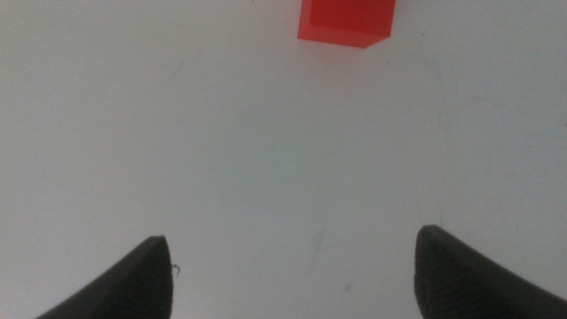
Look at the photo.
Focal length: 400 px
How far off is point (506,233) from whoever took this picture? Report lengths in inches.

12.0 in

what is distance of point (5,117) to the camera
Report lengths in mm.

262 mm

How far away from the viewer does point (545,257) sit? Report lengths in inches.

12.2 in

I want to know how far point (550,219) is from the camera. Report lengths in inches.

12.1 in

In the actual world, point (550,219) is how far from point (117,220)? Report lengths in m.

0.318 m

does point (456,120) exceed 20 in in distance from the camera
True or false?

false

